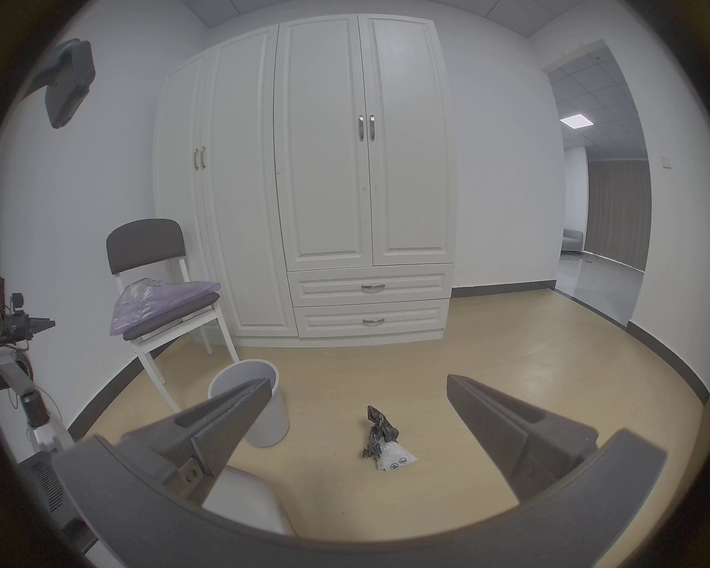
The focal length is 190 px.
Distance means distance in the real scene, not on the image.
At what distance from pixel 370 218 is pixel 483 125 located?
1.420 m

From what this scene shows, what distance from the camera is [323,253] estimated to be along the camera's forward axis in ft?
2.759

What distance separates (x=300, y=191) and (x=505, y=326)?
1438 millimetres

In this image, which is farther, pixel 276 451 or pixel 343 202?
pixel 343 202

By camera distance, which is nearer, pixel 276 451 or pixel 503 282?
pixel 276 451

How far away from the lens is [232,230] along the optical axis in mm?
790

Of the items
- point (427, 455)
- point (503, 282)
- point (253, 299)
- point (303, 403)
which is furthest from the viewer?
point (503, 282)

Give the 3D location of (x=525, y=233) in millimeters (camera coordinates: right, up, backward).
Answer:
(1561, 469, -1358)

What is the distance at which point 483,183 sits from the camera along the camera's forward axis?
1243mm

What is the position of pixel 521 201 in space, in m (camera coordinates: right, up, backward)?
(1.461, 0.729, -1.270)

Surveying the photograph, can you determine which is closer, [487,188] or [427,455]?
[427,455]

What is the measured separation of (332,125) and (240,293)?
89.5 cm

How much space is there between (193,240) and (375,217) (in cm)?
92.2

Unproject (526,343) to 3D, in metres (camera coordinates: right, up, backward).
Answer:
(1.007, -0.345, -0.866)

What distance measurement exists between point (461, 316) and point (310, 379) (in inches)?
42.10

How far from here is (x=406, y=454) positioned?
0.427 m

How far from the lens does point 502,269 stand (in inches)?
58.19

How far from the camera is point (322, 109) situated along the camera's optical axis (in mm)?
624

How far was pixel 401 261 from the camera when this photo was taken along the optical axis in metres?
0.854

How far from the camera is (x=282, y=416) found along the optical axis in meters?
0.518

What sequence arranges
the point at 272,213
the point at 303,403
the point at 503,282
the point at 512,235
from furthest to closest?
the point at 503,282 > the point at 512,235 > the point at 272,213 > the point at 303,403

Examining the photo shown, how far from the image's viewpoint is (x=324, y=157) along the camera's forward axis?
701mm

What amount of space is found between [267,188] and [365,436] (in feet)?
3.386
